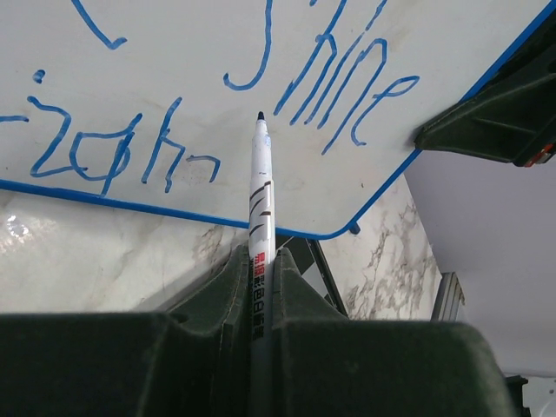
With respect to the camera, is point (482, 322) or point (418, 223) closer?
point (418, 223)

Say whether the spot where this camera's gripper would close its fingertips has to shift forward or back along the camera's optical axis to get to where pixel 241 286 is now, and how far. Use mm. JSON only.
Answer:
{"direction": "back", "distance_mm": 55}

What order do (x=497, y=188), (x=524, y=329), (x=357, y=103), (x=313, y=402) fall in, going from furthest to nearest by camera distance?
(x=524, y=329), (x=497, y=188), (x=357, y=103), (x=313, y=402)

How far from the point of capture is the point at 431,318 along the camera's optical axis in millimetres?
620

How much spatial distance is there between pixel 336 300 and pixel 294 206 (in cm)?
16.4

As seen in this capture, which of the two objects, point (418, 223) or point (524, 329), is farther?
point (524, 329)

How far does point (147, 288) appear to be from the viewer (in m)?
0.222

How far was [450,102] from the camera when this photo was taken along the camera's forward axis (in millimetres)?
195

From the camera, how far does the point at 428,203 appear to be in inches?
26.87

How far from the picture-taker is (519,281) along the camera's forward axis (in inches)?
26.88

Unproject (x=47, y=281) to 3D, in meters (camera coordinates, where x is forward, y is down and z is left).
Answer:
(0.180, 0.037, 0.125)

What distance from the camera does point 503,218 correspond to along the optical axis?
24.98 inches

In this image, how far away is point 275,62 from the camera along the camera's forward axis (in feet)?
0.468

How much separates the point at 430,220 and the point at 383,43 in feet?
2.016

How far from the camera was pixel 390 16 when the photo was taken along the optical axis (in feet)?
0.468

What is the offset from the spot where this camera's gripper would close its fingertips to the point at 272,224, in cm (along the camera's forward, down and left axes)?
(-1.9, -1.4, -0.3)

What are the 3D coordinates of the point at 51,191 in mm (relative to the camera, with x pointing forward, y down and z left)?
(159, -10, 108)

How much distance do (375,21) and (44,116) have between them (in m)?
0.139

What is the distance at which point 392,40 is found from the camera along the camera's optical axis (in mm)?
152

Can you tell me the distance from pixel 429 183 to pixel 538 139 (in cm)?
46.3

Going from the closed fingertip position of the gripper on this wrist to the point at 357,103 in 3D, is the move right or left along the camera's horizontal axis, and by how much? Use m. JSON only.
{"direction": "right", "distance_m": 0.046}

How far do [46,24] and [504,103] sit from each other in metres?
0.224

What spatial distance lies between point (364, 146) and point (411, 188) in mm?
524

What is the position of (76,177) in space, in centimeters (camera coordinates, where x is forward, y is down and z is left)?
(15.7, -1.6, 9.5)

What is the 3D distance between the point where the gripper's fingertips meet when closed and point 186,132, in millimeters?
67

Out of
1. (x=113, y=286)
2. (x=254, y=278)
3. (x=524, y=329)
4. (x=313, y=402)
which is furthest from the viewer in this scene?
(x=524, y=329)

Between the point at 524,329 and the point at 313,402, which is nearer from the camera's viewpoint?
the point at 313,402
